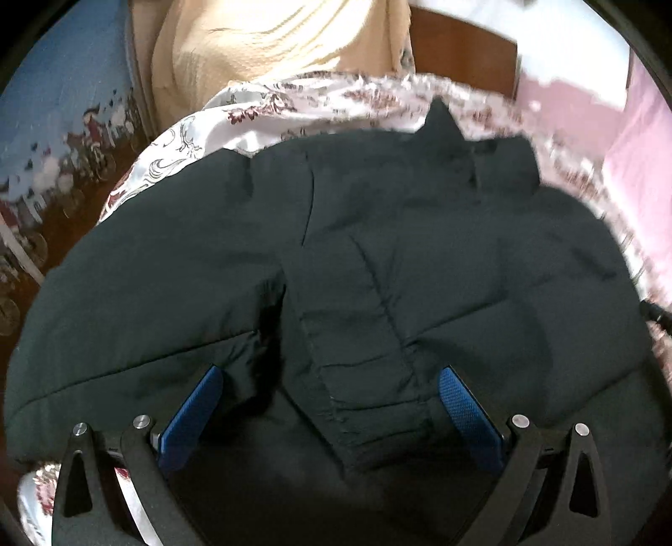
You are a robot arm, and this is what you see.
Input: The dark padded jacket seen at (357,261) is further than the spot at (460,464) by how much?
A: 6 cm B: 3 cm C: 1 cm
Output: A: 6 cm
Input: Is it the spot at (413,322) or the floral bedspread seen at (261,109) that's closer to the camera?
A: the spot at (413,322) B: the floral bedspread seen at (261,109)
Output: A: the spot at (413,322)
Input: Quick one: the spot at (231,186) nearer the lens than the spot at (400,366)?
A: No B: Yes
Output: A: No
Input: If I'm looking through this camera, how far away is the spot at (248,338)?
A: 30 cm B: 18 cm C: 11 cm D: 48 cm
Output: C: 11 cm
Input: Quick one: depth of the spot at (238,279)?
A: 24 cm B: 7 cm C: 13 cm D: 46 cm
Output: C: 13 cm
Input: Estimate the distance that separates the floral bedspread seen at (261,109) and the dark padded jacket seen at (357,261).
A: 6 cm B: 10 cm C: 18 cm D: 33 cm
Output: D: 33 cm
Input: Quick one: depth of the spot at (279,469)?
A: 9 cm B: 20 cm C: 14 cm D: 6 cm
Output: A: 9 cm
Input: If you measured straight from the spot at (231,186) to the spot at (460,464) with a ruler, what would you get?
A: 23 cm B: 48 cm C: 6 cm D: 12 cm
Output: A: 23 cm
